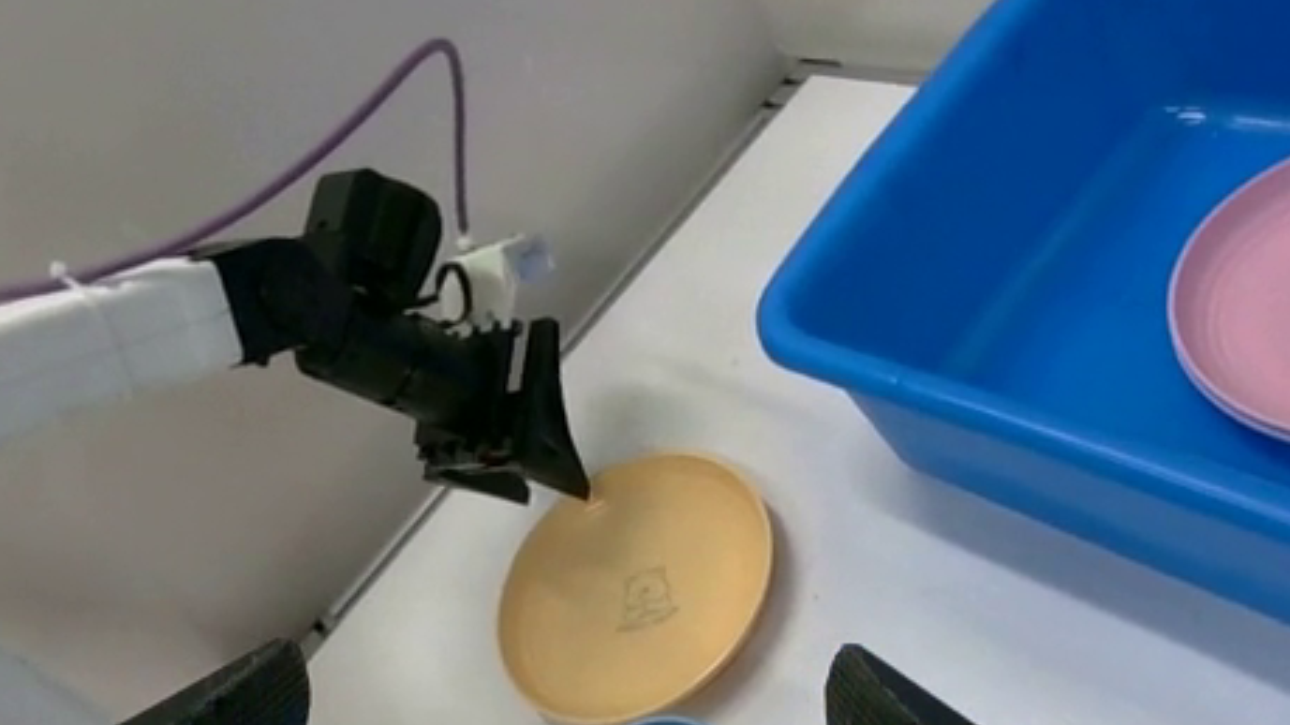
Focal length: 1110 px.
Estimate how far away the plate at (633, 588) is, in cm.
70.9
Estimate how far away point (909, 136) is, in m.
0.614
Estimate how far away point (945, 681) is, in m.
0.584
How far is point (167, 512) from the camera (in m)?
0.810
